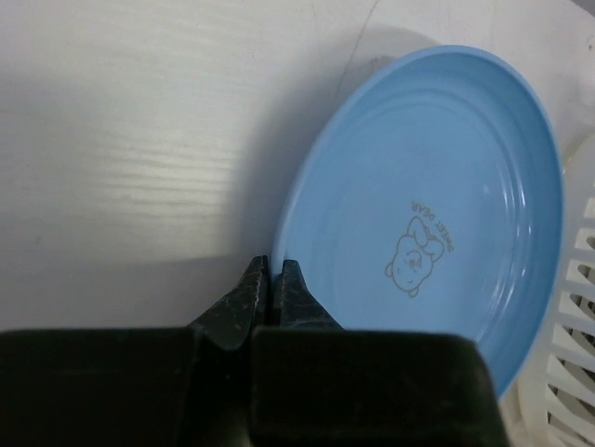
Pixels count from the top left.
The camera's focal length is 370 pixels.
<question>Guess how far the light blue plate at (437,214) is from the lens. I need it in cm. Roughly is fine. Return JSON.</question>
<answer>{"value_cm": 19}</answer>
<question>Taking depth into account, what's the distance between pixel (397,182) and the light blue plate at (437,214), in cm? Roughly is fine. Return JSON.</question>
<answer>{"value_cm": 4}</answer>
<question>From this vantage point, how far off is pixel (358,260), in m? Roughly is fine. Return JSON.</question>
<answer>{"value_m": 0.17}</answer>
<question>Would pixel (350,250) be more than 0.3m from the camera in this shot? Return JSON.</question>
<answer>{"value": false}</answer>
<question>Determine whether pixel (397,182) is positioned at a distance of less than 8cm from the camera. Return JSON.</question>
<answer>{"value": false}</answer>
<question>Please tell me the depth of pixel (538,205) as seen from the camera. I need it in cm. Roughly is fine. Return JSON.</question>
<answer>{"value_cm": 22}</answer>
